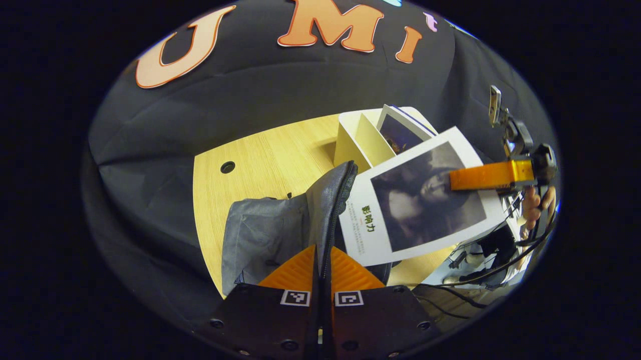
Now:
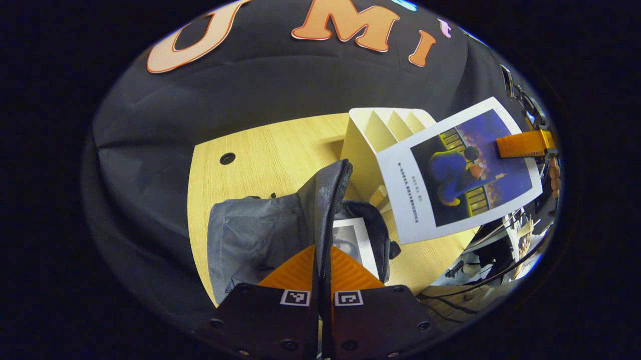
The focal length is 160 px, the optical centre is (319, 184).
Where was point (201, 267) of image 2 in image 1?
[212, 268]
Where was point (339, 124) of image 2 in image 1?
[332, 126]
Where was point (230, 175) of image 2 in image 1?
[232, 183]
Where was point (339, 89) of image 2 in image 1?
[329, 92]
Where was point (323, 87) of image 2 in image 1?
[313, 92]
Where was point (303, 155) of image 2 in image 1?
[299, 160]
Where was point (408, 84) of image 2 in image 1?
[396, 82]
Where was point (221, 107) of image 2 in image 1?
[216, 118]
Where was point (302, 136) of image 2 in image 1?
[296, 141]
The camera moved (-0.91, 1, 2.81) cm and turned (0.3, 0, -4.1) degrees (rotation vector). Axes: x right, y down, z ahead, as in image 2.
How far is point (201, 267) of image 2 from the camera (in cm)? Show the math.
Same point in image 1: (212, 268)
Lens distortion: too large to triangulate
Estimated depth: about 26.5 cm
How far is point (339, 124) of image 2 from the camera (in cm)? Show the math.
Same point in image 1: (332, 126)
Lens distortion: too large to triangulate
Estimated depth: about 61.8 cm
